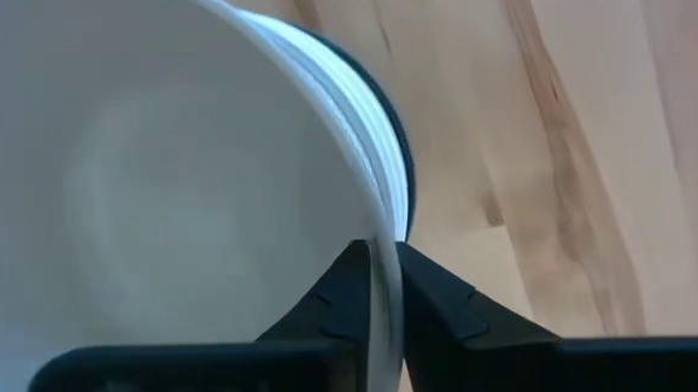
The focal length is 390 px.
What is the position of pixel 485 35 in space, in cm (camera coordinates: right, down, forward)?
(7.3, -8.6, 20.9)

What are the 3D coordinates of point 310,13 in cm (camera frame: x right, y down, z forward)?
(-2.3, -10.9, 23.2)

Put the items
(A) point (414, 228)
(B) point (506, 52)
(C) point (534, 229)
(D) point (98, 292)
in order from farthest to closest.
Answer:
1. (A) point (414, 228)
2. (C) point (534, 229)
3. (B) point (506, 52)
4. (D) point (98, 292)

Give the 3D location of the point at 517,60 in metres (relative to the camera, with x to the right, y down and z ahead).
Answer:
(0.090, -0.072, 0.208)

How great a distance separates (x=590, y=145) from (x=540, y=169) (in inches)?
1.08

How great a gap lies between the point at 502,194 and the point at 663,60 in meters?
0.101

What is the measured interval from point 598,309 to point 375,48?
8.04 inches

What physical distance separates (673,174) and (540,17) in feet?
0.352

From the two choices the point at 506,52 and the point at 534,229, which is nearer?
the point at 506,52

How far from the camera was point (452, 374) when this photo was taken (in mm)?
64

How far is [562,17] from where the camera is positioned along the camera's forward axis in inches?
7.73

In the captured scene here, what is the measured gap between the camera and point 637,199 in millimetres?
211

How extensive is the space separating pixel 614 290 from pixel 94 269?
10.55 inches

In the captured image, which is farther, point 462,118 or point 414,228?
point 414,228

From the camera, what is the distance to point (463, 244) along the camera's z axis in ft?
0.810

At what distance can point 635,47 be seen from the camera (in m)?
0.191

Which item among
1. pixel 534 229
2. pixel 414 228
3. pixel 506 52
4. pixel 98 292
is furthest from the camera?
pixel 414 228

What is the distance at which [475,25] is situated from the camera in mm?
209

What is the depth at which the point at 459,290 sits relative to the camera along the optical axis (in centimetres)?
7.6

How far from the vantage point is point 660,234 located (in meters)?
0.213

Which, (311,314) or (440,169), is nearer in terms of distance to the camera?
(311,314)

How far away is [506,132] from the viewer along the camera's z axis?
22.0cm

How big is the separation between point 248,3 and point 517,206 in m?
0.205
